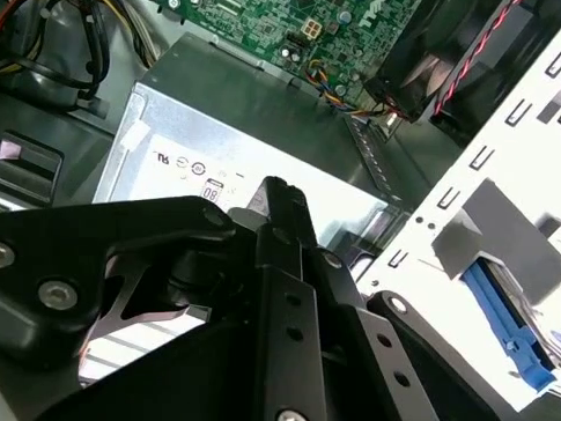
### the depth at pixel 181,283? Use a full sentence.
Along the camera's viewing axis, pixel 181,283 is 10.8 cm out.

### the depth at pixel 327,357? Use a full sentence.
Along the camera's viewing axis, pixel 327,357 is 9.0 cm out.

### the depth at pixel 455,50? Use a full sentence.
Along the camera's viewing axis, pixel 455,50 is 21.7 cm out.

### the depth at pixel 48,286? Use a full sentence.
Along the camera's viewing axis, pixel 48,286 is 7.0 cm out.

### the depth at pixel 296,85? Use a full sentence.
Along the camera's viewing axis, pixel 296,85 is 35.3 cm out.

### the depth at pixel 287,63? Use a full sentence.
Along the camera's viewing axis, pixel 287,63 is 33.1 cm out.

